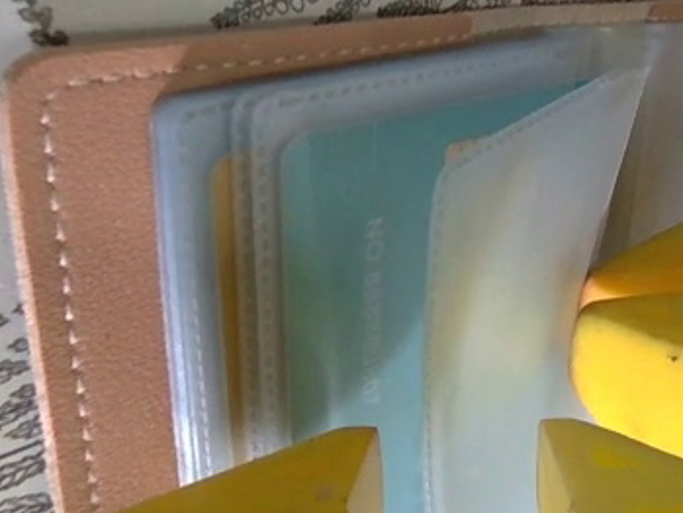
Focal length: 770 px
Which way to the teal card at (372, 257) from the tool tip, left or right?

Left.

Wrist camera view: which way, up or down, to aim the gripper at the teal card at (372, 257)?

Up.

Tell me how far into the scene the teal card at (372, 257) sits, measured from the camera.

9.9 cm.

